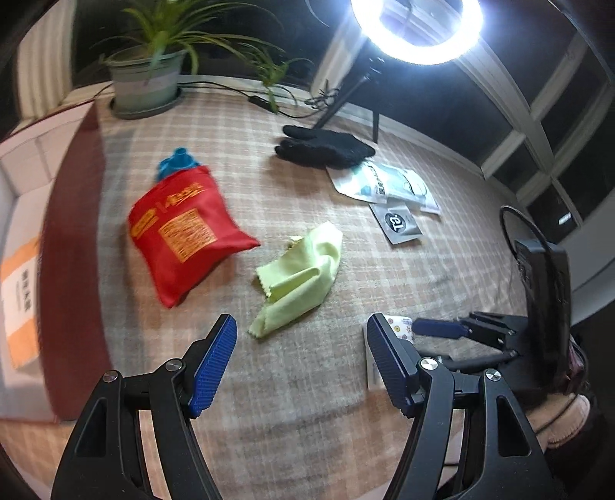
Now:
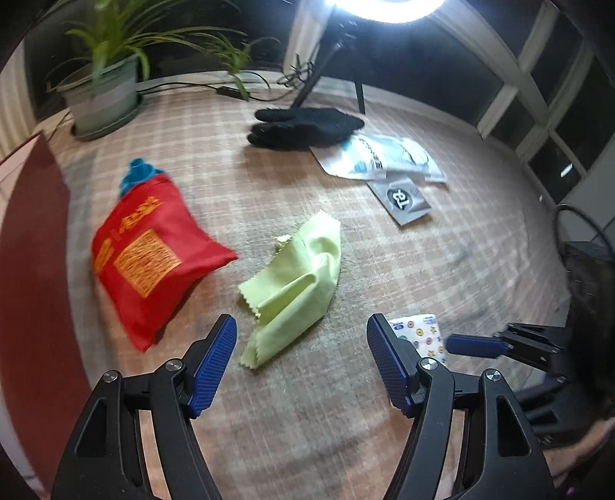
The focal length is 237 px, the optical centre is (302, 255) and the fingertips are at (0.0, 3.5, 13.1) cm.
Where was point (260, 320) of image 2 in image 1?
[269, 299]
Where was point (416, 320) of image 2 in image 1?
[395, 319]
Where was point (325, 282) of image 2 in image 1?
[326, 276]
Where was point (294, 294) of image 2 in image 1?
[300, 282]
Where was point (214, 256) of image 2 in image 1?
[242, 240]
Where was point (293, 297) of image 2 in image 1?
[299, 284]
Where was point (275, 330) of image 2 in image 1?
[282, 307]
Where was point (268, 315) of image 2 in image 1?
[277, 296]
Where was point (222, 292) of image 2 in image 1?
[240, 272]
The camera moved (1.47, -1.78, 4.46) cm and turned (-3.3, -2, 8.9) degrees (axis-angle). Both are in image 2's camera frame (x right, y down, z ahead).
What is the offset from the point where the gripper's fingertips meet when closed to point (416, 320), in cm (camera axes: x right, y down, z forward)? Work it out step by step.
Match in image 1: (395, 319)
Lens distortion: too large to triangulate
Estimated depth ≈ 17.4 cm
Right of the camera ≈ 9.4 cm
Down from the camera ≈ 5.3 cm
Offset = (right, down, depth) - fingertips = (9.4, 5.3, 17.4) - (0.0, 3.5, 13.1) = (9.4, 1.8, 4.3) cm
Between the fingers? no
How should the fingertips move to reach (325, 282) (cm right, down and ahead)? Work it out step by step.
Match in image 1: (326, 276)
Lens distortion: small
Corrected for the turn = (326, 276) rotated by (3.3, 2, -8.9) degrees = (336, 258)
Shift in y = 258 - 282 = -24 px
Pixels from centre = 258 - 255 = 3 px
Depth = (focal length × move down - pixels from centre × move ahead) / shift = (237 × (-1.78) - 3 × 4.46) / (-24) = (-421.86 - 13.38) / (-24) = -435.24 / (-24) = 18.1 cm
Right of the camera = (x - centre x) × depth / focal length = (325 - 302) × 18.1 / 237 = 1.8 cm
Down from the camera = (y - centre y) × depth / focal length = (282 - 255) × 18.1 / 237 = 2.1 cm
Offset = (right, down, depth) - fingertips = (1.8, 2.1, 18.1) - (0.0, 3.5, 13.1) = (1.8, -1.4, 5.0) cm
Between the fingers? no
